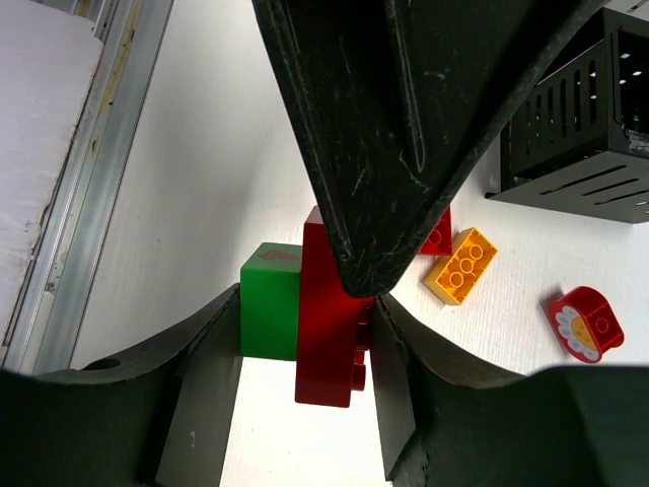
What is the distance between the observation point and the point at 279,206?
0.329 metres

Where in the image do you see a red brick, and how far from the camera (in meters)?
[330,335], 0.129 meters

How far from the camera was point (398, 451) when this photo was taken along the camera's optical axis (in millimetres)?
89

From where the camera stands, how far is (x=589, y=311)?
0.345 m

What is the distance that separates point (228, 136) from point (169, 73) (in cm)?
6.9

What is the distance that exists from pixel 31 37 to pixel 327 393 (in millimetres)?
342

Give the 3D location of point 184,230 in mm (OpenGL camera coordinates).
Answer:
(-109, 14, -307)

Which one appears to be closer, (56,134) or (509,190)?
(56,134)

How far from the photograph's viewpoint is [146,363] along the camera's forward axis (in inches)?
2.97

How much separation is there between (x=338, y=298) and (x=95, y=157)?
0.282 metres

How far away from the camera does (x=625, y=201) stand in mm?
355

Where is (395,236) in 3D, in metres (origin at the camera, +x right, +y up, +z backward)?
(0.018, 0.003, -0.098)

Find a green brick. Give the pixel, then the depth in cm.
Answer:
(271, 301), 12.7 cm

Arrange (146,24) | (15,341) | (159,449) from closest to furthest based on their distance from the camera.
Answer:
(159,449) → (15,341) → (146,24)

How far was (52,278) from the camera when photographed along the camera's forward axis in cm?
29.6

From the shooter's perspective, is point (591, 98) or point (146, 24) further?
point (146, 24)

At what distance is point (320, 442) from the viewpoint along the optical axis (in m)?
0.311

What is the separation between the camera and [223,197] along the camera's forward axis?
319mm
